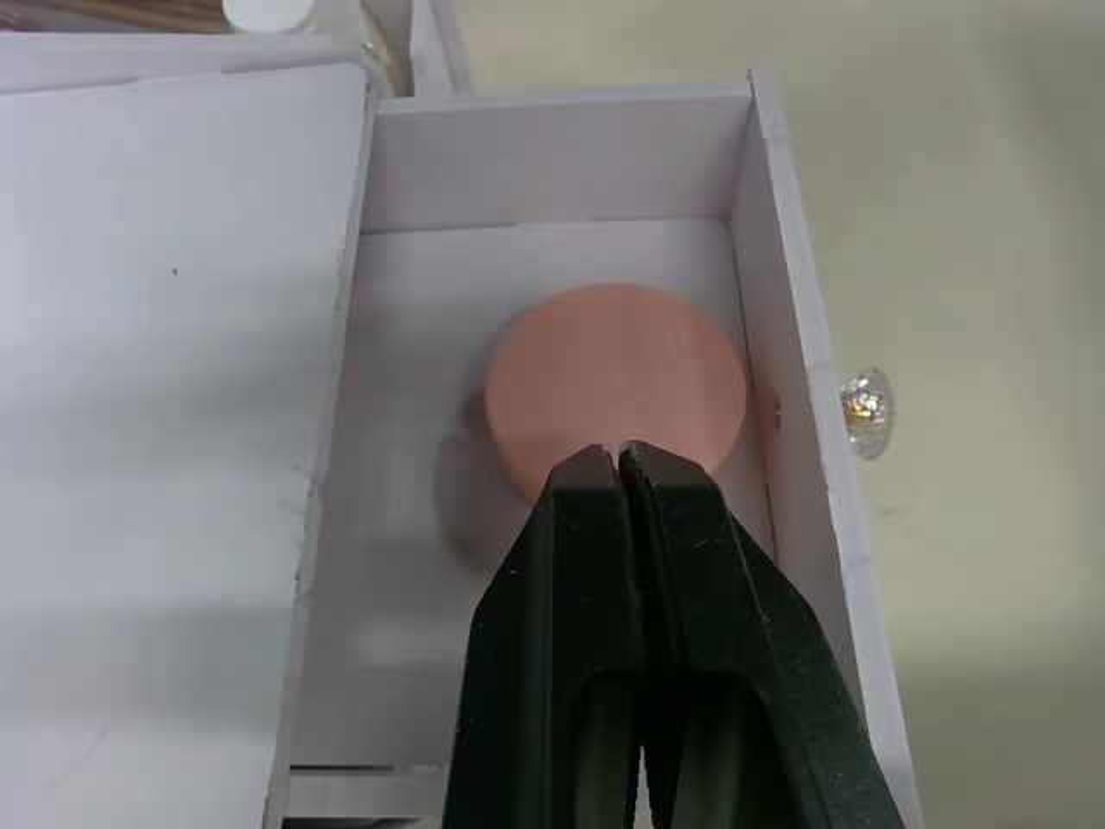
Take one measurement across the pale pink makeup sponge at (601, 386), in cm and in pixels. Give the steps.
Real size ≈ 5.5 cm
Endpoints: (487, 406), (740, 364)
Size in the image = √((740 - 487)² + (406 - 364)²) = 256 px
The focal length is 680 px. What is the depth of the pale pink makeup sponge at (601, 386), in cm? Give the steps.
Distance from the camera = focal length · real size / size in the image = 680 · 5.5 / 256 = 14.6 cm
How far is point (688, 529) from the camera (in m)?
0.069
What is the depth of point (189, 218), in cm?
14.8
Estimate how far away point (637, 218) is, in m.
0.186
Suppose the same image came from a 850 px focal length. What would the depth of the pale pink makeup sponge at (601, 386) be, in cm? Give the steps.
Distance from the camera = focal length · real size / size in the image = 850 · 5.5 / 256 = 18.3 cm
